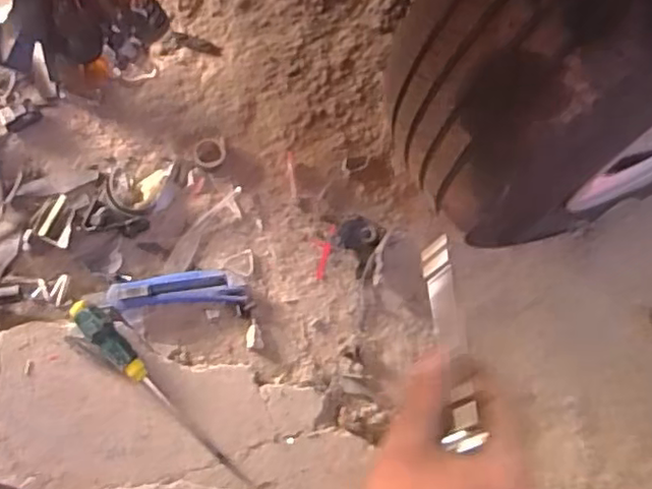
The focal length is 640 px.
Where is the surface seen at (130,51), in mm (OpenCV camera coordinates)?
(-164, -160, 515)

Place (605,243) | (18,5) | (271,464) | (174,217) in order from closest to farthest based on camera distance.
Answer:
(18,5) → (271,464) → (174,217) → (605,243)

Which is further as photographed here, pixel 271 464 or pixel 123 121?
pixel 123 121

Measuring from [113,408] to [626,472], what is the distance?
0.557 meters

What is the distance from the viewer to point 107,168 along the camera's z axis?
74.4 cm

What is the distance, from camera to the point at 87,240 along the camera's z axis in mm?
708

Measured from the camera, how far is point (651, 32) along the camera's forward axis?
383 millimetres

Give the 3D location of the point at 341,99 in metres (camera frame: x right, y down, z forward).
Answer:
(0.013, -0.185, 0.830)

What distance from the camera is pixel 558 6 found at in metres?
0.405

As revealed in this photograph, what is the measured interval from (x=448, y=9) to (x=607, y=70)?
0.120 m

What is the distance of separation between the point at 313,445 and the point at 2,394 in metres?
0.334

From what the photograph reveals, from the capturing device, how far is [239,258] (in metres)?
0.744

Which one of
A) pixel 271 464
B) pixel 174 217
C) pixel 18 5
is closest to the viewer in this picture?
pixel 18 5

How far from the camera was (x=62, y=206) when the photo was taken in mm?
705

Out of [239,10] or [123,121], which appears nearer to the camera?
[123,121]

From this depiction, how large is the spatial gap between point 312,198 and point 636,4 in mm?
449

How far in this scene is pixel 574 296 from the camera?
80.1 centimetres

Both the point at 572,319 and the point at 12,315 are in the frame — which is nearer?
the point at 12,315

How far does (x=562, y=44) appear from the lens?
408 mm

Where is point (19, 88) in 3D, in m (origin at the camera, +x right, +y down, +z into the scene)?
(-0.382, -0.193, 0.753)

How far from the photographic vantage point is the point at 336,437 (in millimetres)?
682

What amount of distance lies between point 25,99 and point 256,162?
292 millimetres

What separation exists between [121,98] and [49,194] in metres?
0.157
